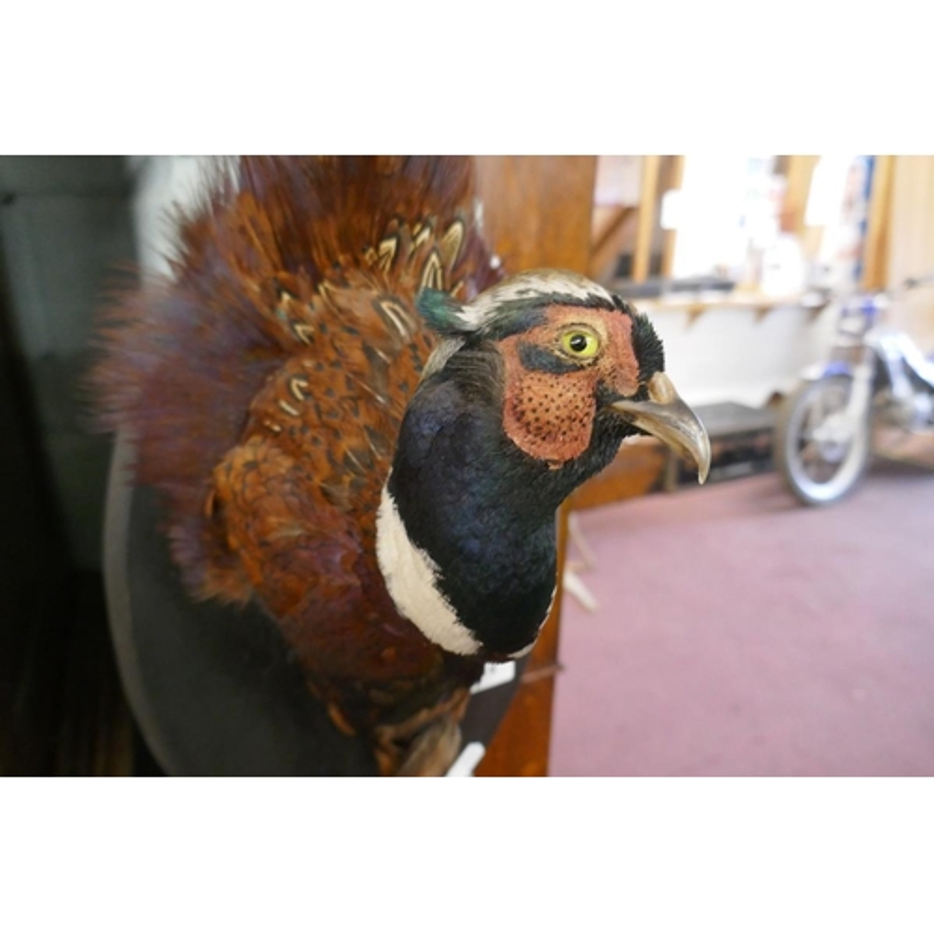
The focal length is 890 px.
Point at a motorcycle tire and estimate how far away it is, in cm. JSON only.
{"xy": [820, 456], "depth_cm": 455.5}
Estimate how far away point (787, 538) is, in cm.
481.1
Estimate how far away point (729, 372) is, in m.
4.307
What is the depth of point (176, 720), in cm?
416.9
